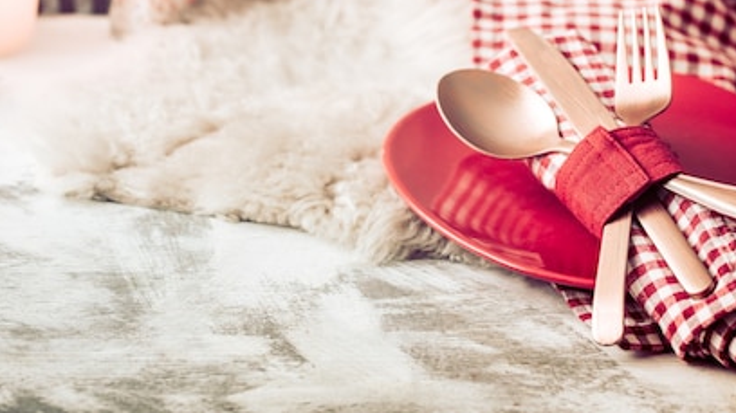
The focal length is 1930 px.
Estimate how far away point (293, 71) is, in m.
1.091
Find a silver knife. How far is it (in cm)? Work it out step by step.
Position in the image: (603, 118)
Edges: (522, 27), (706, 291)
Span in pixels = √((706 - 522)² + (291 - 27)²) = 322 px
Actual span ≈ 15.3 cm
Distance from the camera = focal length · actual span / span in pixels = 1930 · 15.3 / 322 = 91.7 cm
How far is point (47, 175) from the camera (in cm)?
96.6
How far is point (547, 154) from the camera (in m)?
0.906
